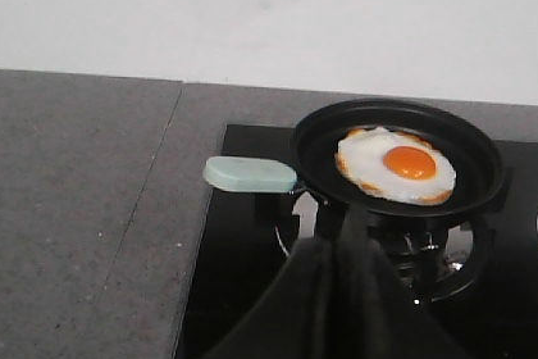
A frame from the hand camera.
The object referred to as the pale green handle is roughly 63 millimeters long.
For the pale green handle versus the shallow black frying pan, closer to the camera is the pale green handle.
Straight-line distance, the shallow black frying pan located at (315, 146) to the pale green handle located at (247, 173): 113 millimeters.
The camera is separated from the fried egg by 477 millimeters.
